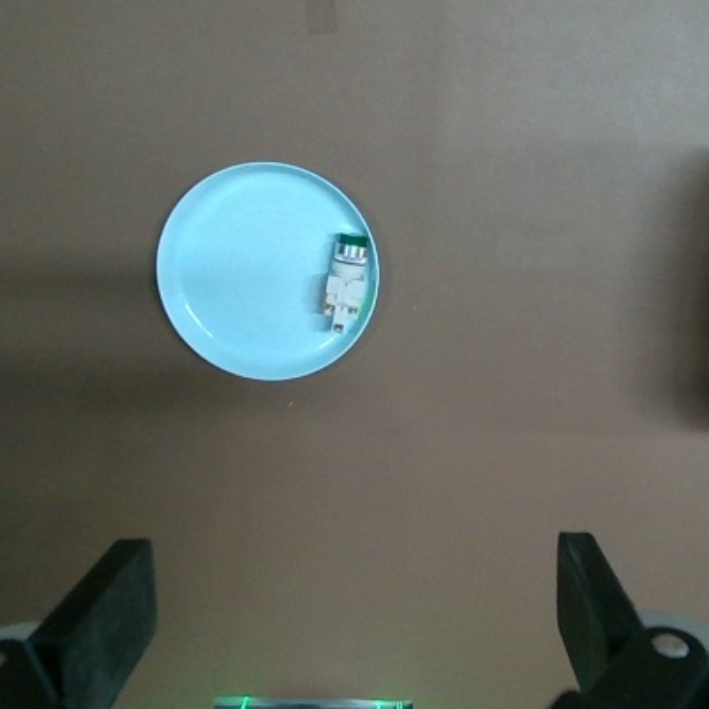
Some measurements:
Does the end effector need a leftward or rightward shift to align with the plate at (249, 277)? Return JSON.
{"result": "left"}
Which vertical adjustment, up or down in the camera picture, aims the jaws straight at the plate? Return JSON.
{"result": "up"}
Along the approach direction, how far must the gripper still advance to reach the plate? Give it in cm. Roughly is fine. Return JSON.
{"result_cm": 43}
